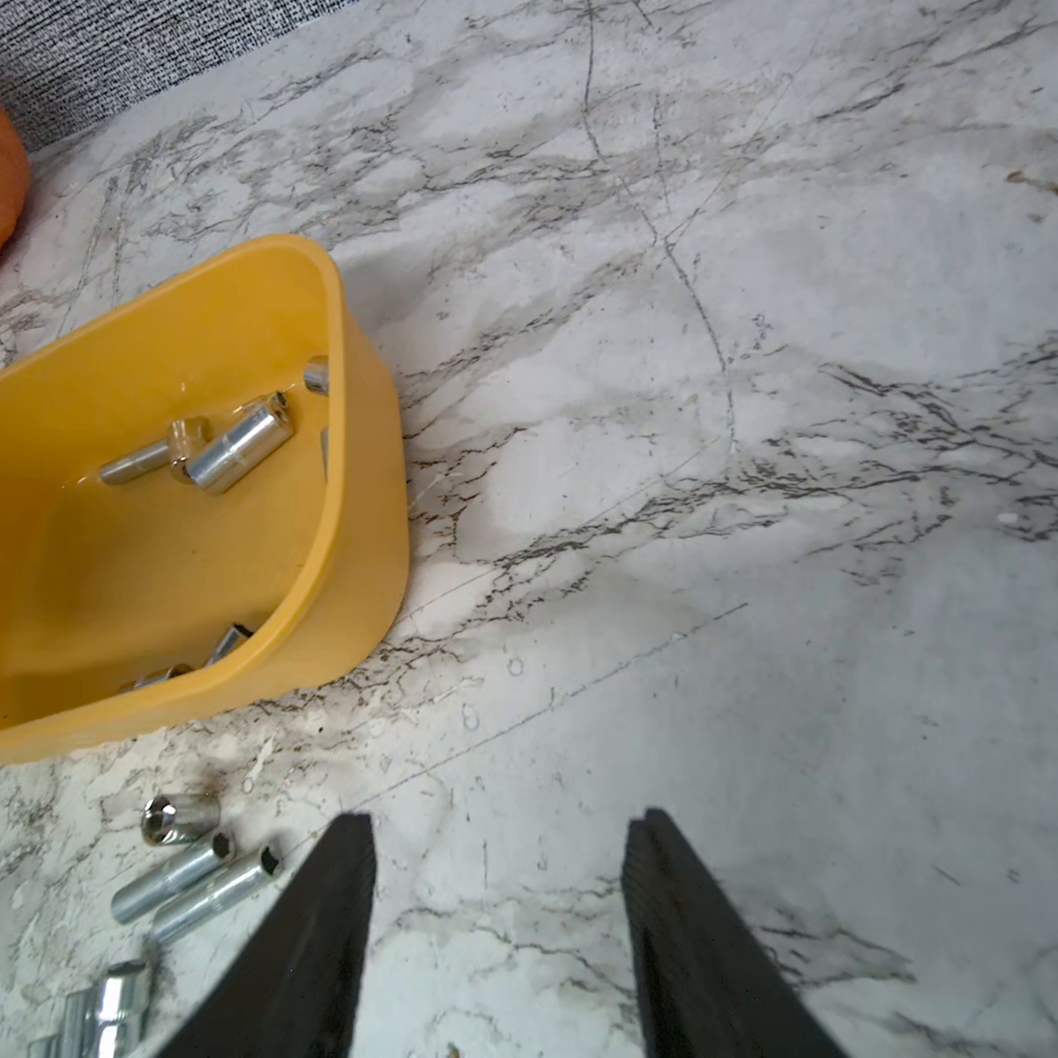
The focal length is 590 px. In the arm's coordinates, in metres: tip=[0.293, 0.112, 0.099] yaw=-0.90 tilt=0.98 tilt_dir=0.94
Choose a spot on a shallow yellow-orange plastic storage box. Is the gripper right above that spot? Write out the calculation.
Shallow yellow-orange plastic storage box: at (40, 585)
Going straight down, the gripper lands at: (618, 847)
Error right in the picture ~ -0.285 m
Error up in the picture ~ 0.106 m
Picture right, in the arm's axes = (cos(yaw), sin(yaw)) = (cos(-0.90), sin(-0.90)) = (0.622, -0.783)
Picture up, in the arm's axes = (-sin(yaw), cos(yaw)) = (0.783, 0.622)
Move = error right * picture right + error up * picture up = -0.285 * (0.622, -0.783) + 0.106 * (0.783, 0.622) = (-0.094, 0.289) m
Goal = tip + move = (0.293, 0.112) + (-0.094, 0.289) = (0.199, 0.401) m
Distance to move = sqrt((-0.094)**2 + 0.289**2) = 0.304 m
Lined up (within 0.02 m)? 0.304 >= 0.02, so no
